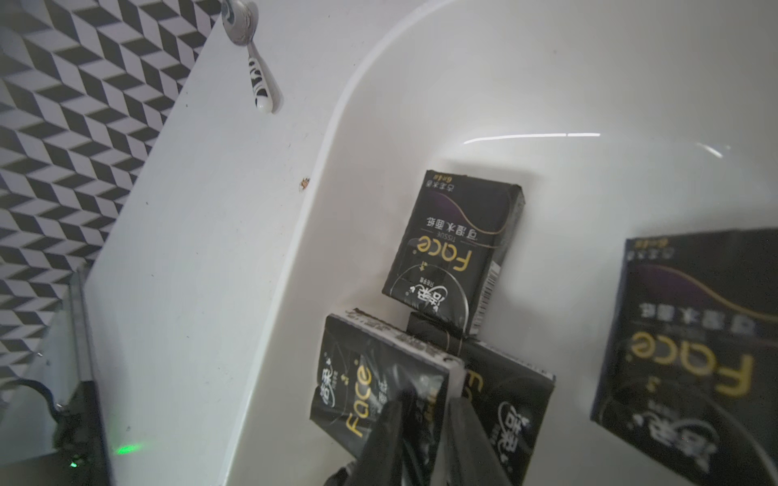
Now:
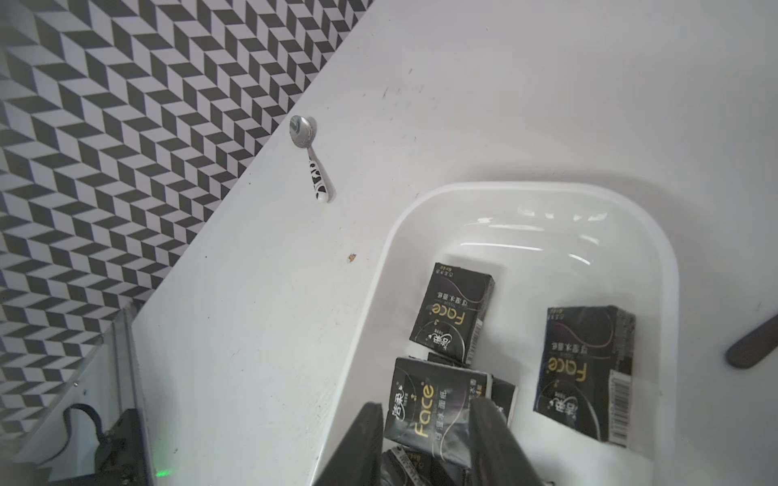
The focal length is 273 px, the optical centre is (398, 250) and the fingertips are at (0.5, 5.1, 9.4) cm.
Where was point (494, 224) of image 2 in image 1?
[528, 96]
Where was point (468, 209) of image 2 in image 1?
[472, 67]
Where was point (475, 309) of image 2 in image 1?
[490, 245]
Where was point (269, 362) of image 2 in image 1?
[215, 326]
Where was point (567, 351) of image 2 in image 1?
[686, 324]
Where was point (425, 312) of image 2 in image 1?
[407, 249]
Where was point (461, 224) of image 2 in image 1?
[469, 103]
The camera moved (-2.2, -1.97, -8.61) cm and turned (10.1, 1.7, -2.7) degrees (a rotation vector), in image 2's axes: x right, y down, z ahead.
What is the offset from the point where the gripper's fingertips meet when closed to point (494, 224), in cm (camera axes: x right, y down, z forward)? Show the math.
In image 1: (528, 96)
Lens distortion: small
Without the rotation = (528, 96) rotated by (-10.1, -1.7, 2.7) degrees = (514, 161)
Parallax in y = 161 − 224 = -63 px
Pixels from centre = 161 − 250 = -89 px
Depth = (focal length × move down − pixels from centre × move ahead) / parallax = (273 × (-1.97) − (-89) × (-8.61)) / (-63) = (-537.81 − 766.29) / (-63) = -1304.1 / (-63) = 20.7 cm
Right of the camera ≈ 7.3 cm
Down from the camera ≈ -1.8 cm
From the fingertips = (right, down, depth) − fingertips = (7.3, -1.8, 20.7) − (0.5, 5.1, 9.4) = (6.8, -6.9, 11.3) cm
Is that point where the fingertips would close? no
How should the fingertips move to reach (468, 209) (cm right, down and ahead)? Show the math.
In image 1: (472, 67)
Lens distortion: small
Without the rotation = (472, 67) rotated by (-10.1, -1.7, 2.7) degrees = (464, 134)
Parallax in y = 134 − 209 = -75 px
Pixels from centre = 134 − 250 = -116 px
Depth = (focal length × move down − pixels from centre × move ahead) / parallax = (273 × (-1.97) − (-116) × (-8.61)) / (-75) = (-537.81 − 998.76) / (-75) = -1536.57 / (-75) = 20.5 cm
Right of the camera ≈ 5.2 cm
Down from the camera ≈ -2.8 cm
From the fingertips = (right, down, depth) − fingertips = (5.2, -2.8, 20.5) − (0.5, 5.1, 9.4) = (4.7, -7.9, 11.1) cm
Is that point where the fingertips would close? no
